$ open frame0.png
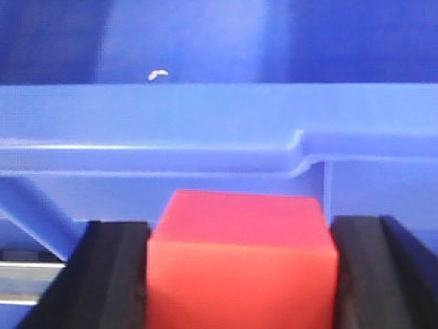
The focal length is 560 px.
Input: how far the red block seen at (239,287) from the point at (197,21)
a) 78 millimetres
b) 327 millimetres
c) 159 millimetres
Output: b)
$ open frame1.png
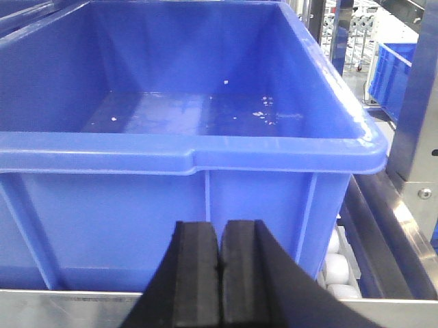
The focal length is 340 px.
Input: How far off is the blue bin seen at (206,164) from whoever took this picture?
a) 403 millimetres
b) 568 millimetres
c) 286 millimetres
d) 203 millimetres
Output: d)
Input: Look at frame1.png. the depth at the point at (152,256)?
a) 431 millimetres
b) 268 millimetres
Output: b)
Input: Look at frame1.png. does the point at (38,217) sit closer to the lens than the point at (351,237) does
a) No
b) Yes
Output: b)
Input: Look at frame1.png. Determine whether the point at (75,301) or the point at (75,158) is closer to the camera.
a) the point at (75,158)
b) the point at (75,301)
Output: a)
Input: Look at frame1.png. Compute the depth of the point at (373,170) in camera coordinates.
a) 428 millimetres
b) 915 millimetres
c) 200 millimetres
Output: c)
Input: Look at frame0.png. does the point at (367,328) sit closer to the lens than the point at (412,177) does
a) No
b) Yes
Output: b)
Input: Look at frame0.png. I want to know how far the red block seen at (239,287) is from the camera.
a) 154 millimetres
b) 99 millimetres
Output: b)
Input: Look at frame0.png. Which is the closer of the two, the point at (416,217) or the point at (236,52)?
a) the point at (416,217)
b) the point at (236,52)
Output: a)
